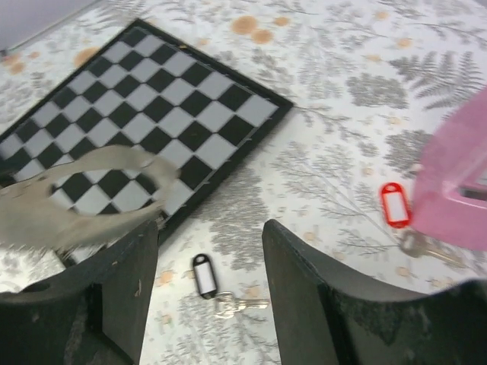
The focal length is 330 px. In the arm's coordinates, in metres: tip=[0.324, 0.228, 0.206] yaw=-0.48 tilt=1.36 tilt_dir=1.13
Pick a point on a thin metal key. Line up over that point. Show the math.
Thin metal key: pixel (229, 304)
Spot straight below the gripper: (257, 296)
Error right in the image ≈ -0.028 m
Error up in the image ≈ -0.007 m
Image right, in the arm's axes = (cos(yaw), sin(yaw)) = (cos(-0.48), sin(-0.48)) = (0.887, -0.462)
Image up, in the arm's axes = (-sin(yaw), cos(yaw)) = (0.462, 0.887)
Move = error right × image right + error up × image up = -0.028 × (0.887, -0.462) + (-0.007) × (0.462, 0.887) = (-0.028, 0.007) m
New position = tip + move = (0.324, 0.228) + (-0.028, 0.007) = (0.296, 0.235) m
Distance to move = √((-0.028)² + 0.007²) = 0.029 m
Lined up before moving (within 0.02 m)? 0.029 ≥ 0.02, so no
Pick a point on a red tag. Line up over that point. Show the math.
Red tag: pixel (397, 214)
Spot straight below the gripper: (257, 296)
Error right in the image ≈ 0.143 m
Error up in the image ≈ 0.070 m
Image right, in the arm's axes = (cos(yaw), sin(yaw)) = (cos(-0.48), sin(-0.48)) = (0.887, -0.462)
Image up, in the arm's axes = (-sin(yaw), cos(yaw)) = (0.462, 0.887)
Move = error right × image right + error up × image up = 0.143 × (0.887, -0.462) + 0.070 × (0.462, 0.887) = (0.159, -0.004) m
New position = tip + move = (0.324, 0.228) + (0.159, -0.004) = (0.483, 0.224) m
Distance to move = √(0.159² + (-0.004)²) = 0.159 m
Lined up before moving (within 0.02 m)? 0.159 ≥ 0.02, so no
